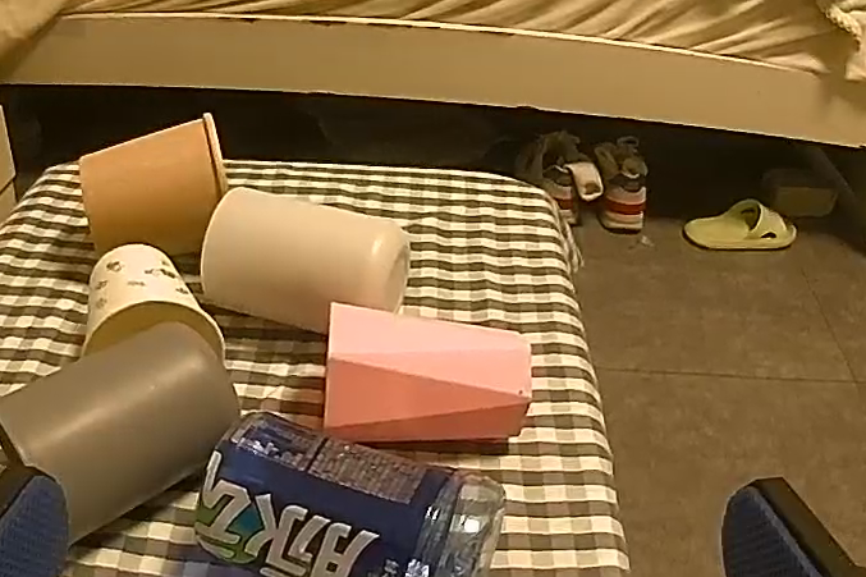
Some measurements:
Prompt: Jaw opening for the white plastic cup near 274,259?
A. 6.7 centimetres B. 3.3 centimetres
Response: A. 6.7 centimetres

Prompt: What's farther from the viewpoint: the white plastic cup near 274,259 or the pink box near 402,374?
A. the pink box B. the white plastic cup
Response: B. the white plastic cup

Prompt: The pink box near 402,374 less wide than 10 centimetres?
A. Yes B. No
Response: A. Yes

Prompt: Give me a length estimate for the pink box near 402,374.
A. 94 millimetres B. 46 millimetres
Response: A. 94 millimetres

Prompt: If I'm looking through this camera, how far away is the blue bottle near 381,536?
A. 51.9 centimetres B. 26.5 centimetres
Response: B. 26.5 centimetres

